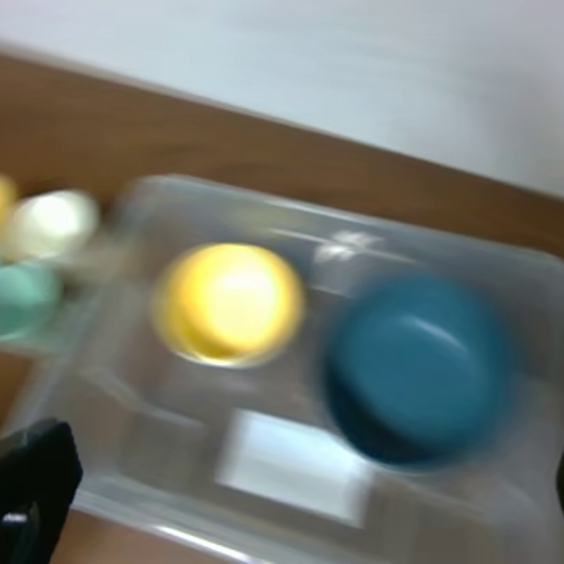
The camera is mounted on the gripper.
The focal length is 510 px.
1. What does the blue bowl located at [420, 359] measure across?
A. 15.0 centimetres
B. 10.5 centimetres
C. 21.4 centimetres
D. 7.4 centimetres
A
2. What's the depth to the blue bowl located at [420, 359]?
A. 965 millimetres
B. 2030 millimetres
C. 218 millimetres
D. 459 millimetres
D
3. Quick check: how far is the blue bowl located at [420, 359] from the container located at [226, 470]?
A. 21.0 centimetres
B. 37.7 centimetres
A
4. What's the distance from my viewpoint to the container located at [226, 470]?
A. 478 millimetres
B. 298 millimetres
A
